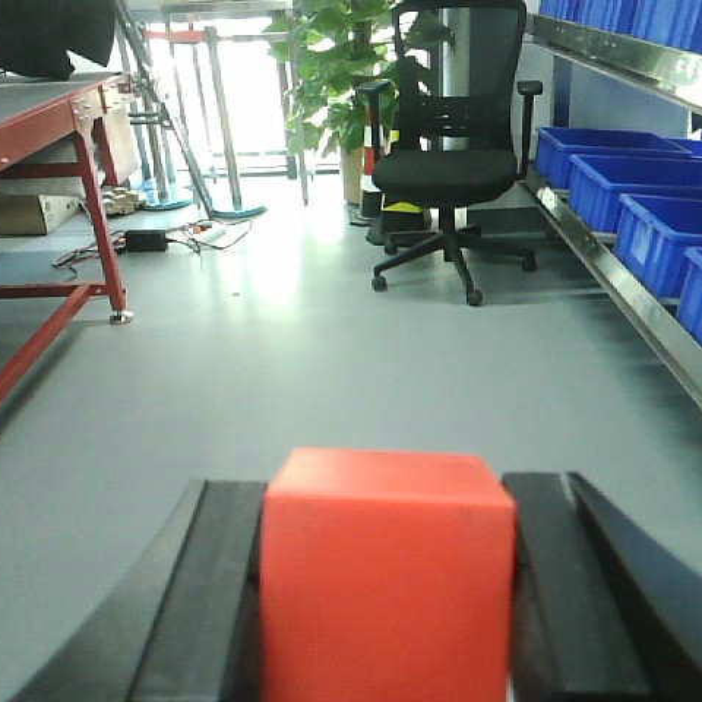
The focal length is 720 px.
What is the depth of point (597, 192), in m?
2.146
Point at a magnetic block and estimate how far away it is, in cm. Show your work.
Pixel: (386, 552)
Endpoints: (261, 575), (512, 575)
Size in pixels = 512 - 261 = 251 px
True size: about 3.1 cm
Distance = focal length * true size / size in pixels = 720 * 3.1 / 251 = 8.9 cm
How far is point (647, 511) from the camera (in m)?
1.577
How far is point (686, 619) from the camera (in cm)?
7.4
